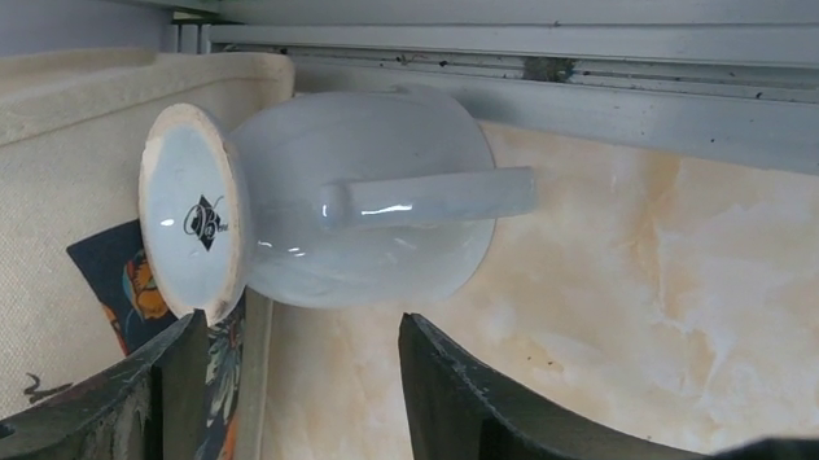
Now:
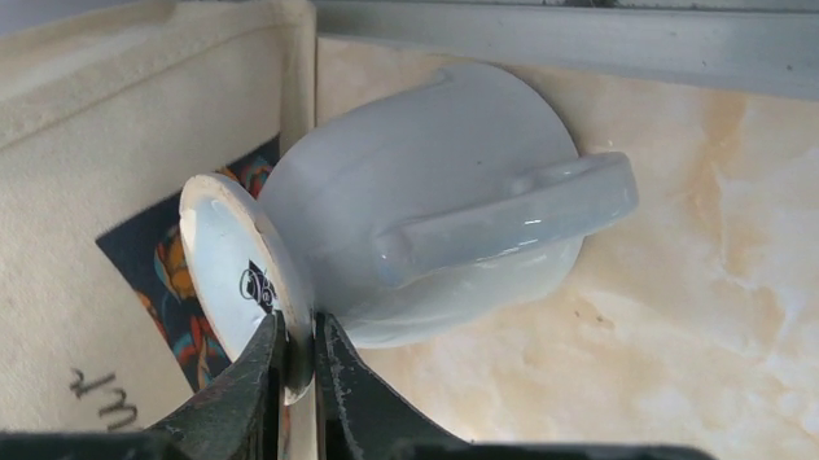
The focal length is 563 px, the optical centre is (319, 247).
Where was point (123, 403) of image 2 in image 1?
hidden
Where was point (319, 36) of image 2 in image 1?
[296, 93]
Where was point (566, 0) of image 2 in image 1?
[524, 75]
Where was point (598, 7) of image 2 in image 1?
[551, 81]
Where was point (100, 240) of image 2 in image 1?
[71, 248]
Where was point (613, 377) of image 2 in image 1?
hidden
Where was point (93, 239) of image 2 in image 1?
[65, 247]
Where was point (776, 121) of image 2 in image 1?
[704, 180]
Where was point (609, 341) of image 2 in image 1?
[558, 384]
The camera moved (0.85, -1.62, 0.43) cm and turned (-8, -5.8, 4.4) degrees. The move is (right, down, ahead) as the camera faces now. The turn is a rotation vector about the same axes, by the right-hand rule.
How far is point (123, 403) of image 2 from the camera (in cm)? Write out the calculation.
Match in image 1: hidden, so can't triangulate
Depth ≈ 15.9 cm
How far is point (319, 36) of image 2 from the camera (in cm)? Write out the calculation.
Match in image 1: (296, 93)
Lens distortion: small
With the camera's turn undone = (296, 93) rotated by (8, 5.8, -4.4) degrees = (338, 5)
Disparity in y = 5 − 36 = -31 px
Pixels from centre = 5 − 247 = -242 px
Depth = (focal length × move down − pixels from centre × move ahead) / disparity = (563 × (-1.62) − (-242) × 0.43) / (-31) = (-912.06 − (-104.06)) / (-31) = -808 / (-31) = 26.1 cm
